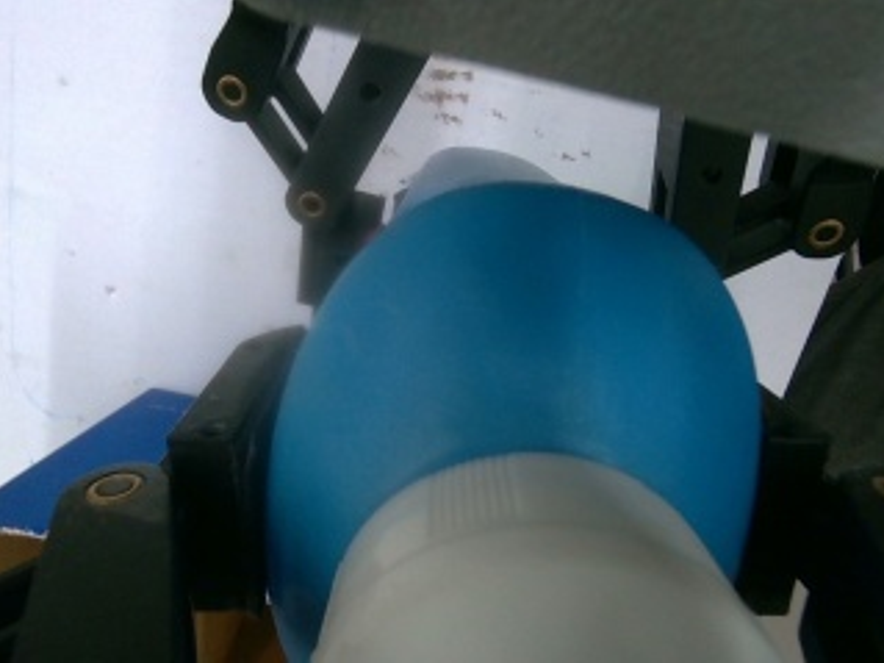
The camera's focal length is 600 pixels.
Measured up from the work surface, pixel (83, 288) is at 0 centimetres.
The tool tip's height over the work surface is 24 centimetres.
